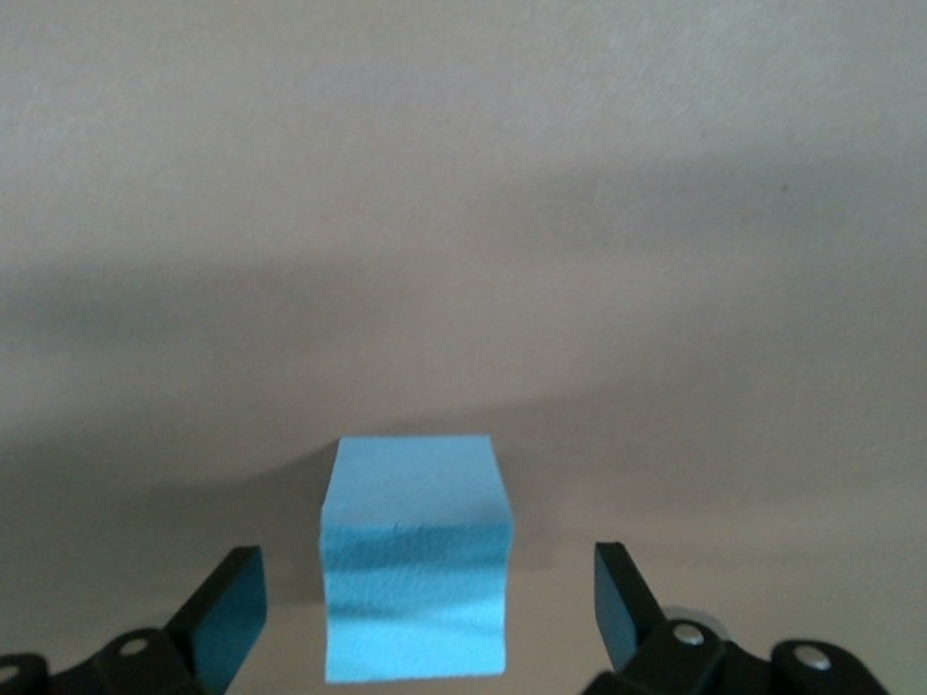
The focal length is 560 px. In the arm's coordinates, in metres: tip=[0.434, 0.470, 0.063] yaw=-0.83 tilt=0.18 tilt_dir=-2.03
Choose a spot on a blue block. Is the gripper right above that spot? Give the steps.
Blue block: pixel (416, 572)
Spot straight below the gripper: (430, 547)
Offset right in the image ~ -0.005 m
Offset up in the image ~ -0.008 m
Image right, in the arm's axes = (cos(yaw), sin(yaw)) = (cos(-0.83), sin(-0.83)) = (0.675, -0.738)
Image up, in the arm's axes = (-sin(yaw), cos(yaw)) = (0.738, 0.675)
Move = offset right * image right + offset up * image up = -0.005 * (0.675, -0.738) + (-0.008) * (0.738, 0.675) = (-0.009, -0.002) m
New position = tip + move = (0.434, 0.470) + (-0.009, -0.002) = (0.425, 0.468) m
Length of the move = sqrt((-0.009)**2 + (-0.002)**2) = 0.009 m
Lined up (within 0.02 m)? 0.009 < 0.02, so yes
